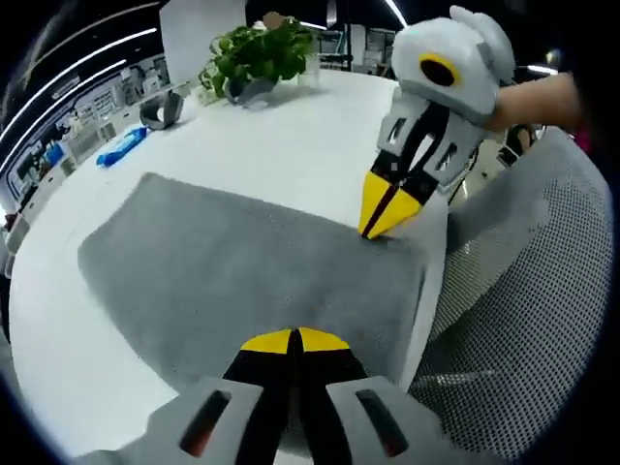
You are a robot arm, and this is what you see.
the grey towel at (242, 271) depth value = 0.16 m
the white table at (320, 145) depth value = 0.30 m
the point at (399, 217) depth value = 0.14 m
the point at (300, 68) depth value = 0.50 m
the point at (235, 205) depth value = 0.21 m
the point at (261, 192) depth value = 0.23 m
